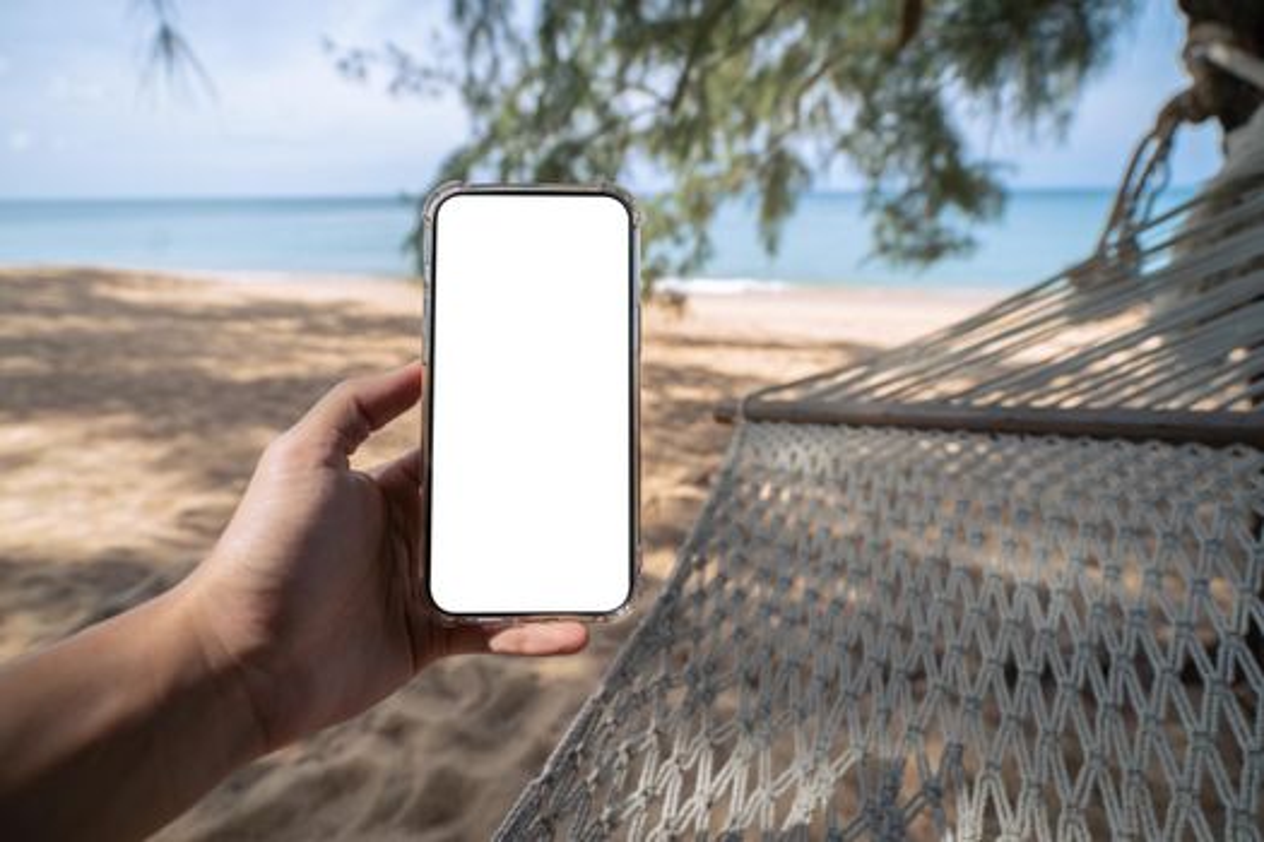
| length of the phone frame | 15 cm. |
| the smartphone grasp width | 8 cm. |
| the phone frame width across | 7 cm. |
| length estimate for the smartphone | 15 cm. |
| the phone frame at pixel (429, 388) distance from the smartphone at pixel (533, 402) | 4 cm. |
